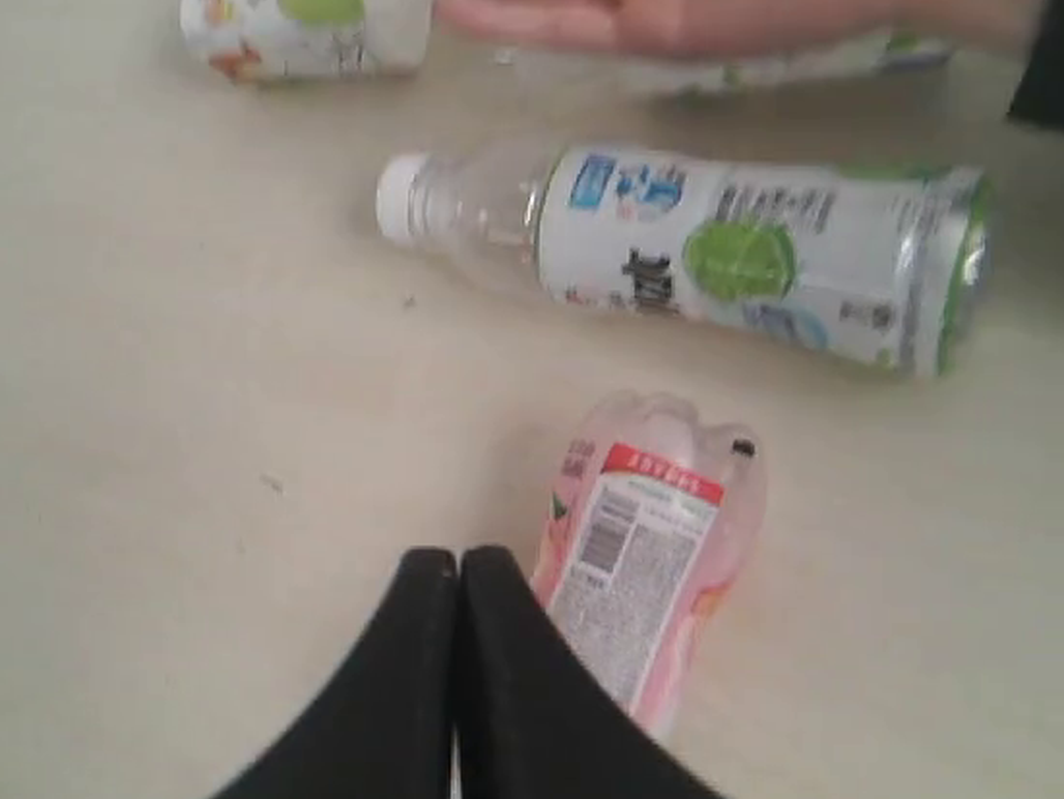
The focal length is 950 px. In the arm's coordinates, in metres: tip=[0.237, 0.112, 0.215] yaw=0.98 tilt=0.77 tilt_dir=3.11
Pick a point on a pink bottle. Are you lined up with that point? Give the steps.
Pink bottle: pixel (650, 554)
Spot straight below the gripper: (763, 629)
Offset right in the image ≈ -0.022 m
Offset up in the image ≈ 0.022 m
Image right, in the arm's axes = (cos(yaw), sin(yaw)) = (cos(0.98), sin(0.98)) = (0.557, 0.830)
Image up, in the arm's axes = (-sin(yaw), cos(yaw)) = (-0.830, 0.557)
Move = offset right × image right + offset up × image up = -0.022 × (0.557, 0.830) + 0.022 × (-0.830, 0.557) = (-0.031, -0.006) m
Target = tip + move = (0.237, 0.112) + (-0.031, -0.006) = (0.206, 0.106) m
Length of the move = √((-0.031)² + (-0.006)²) = 0.032 m
Lined up (within 0.02 m)? 0.032 ≥ 0.02, so no
